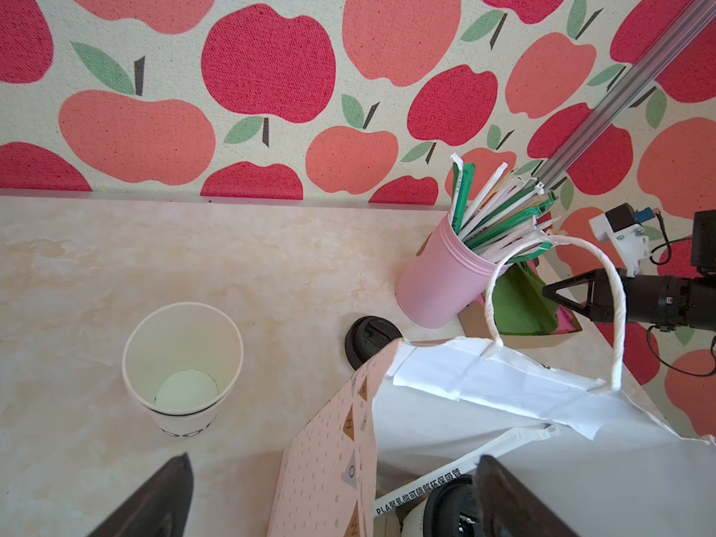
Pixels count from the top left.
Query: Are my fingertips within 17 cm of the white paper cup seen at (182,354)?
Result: no
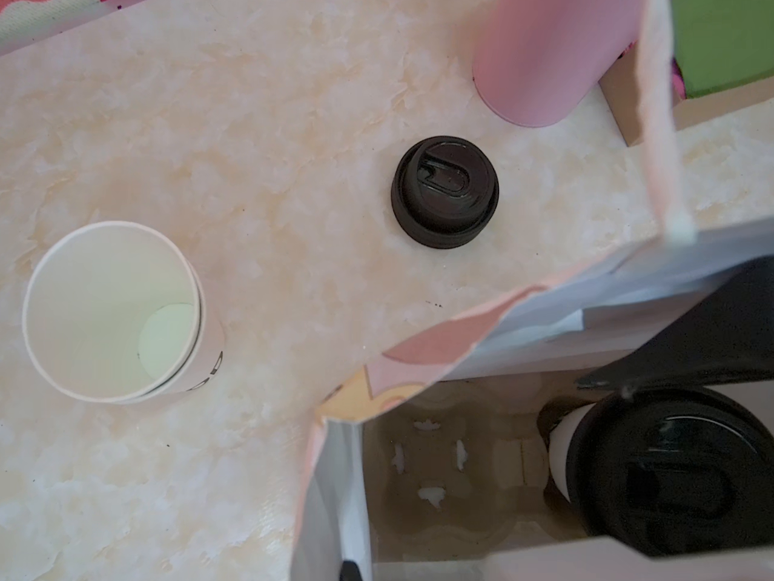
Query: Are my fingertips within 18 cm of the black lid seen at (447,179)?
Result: no
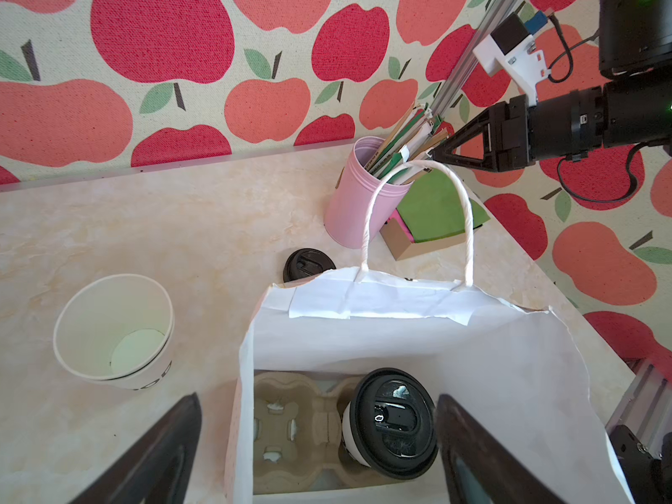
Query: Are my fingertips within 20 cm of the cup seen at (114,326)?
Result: no
